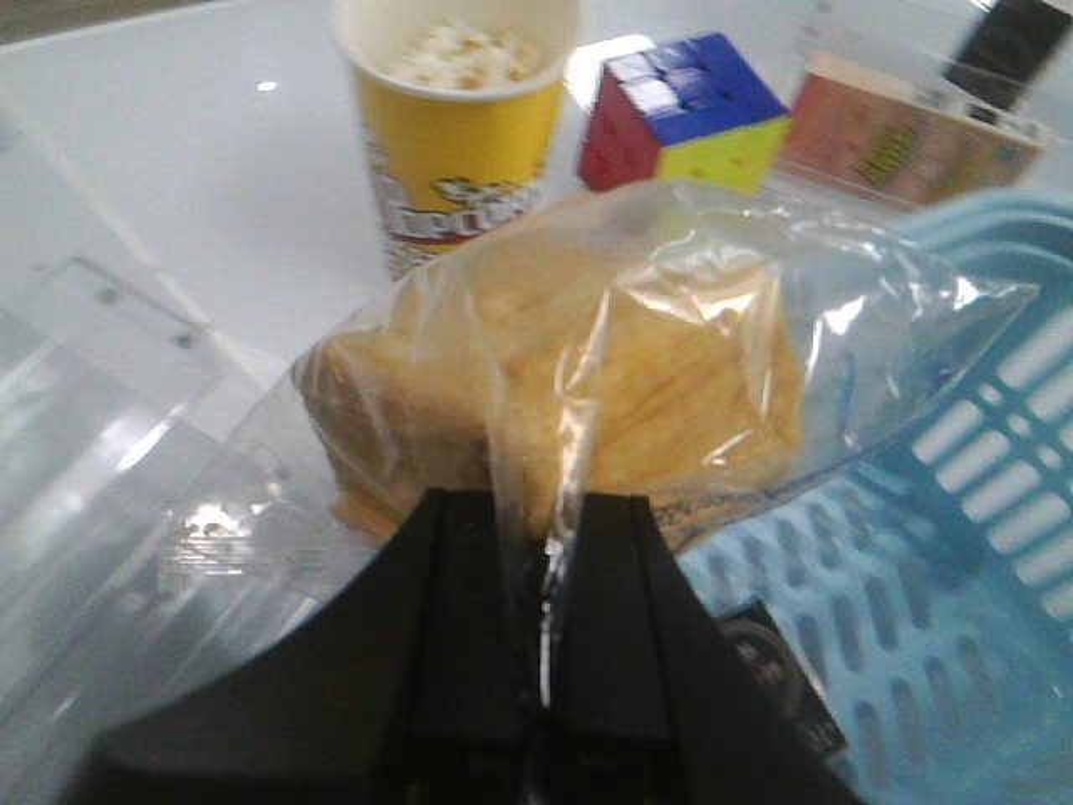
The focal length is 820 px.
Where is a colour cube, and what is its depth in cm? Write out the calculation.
Position in the image: (679, 111)
Endpoints: (590, 113), (788, 110)
Apparent size = √((788 - 590)² + (113 - 110)²) = 198 px
True size ≈ 12.2 cm
Distance = focal length × true size / apparent size = 820 × 12.2 / 198 = 50.5 cm
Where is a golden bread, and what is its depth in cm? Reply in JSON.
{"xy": [570, 384], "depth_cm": 12.0}
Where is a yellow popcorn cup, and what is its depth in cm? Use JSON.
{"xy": [453, 118], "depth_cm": 37.3}
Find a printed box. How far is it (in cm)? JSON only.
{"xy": [889, 141], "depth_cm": 54.3}
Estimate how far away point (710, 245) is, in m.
0.152
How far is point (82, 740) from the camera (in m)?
0.366
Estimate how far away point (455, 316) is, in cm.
14.0
